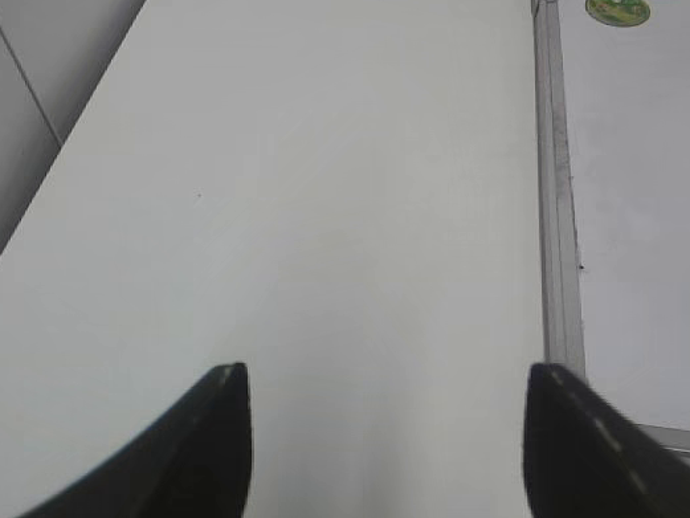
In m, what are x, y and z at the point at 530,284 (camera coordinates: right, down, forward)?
(0.116, 0.016, 0.406)

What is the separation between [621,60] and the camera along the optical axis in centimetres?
52.8

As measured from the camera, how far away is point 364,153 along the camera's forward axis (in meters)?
0.481

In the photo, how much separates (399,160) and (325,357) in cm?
16.7

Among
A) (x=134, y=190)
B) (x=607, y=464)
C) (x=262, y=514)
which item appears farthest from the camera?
(x=134, y=190)

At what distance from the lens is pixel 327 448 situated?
1.148ft

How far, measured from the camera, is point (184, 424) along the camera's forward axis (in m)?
0.092

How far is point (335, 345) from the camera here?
0.387 m

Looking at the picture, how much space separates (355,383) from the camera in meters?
0.371

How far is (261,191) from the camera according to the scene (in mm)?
463

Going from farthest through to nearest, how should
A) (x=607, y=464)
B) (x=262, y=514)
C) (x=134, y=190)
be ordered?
(x=134, y=190)
(x=262, y=514)
(x=607, y=464)

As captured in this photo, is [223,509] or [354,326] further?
[354,326]

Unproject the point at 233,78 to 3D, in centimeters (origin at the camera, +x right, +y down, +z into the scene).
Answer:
(-9.2, -14.9, 54.0)

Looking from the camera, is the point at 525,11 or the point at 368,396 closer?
the point at 368,396

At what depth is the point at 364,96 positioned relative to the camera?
520 millimetres

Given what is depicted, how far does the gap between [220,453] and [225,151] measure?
41.1 centimetres

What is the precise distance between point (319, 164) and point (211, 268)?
0.373ft

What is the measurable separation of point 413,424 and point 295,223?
0.527ft

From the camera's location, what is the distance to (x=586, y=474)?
3.43 inches

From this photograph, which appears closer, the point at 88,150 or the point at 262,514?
the point at 262,514

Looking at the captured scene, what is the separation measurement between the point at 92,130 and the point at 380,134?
8.78 inches

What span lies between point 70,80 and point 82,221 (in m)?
0.189

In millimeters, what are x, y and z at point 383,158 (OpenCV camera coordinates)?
(28, -74, 478)
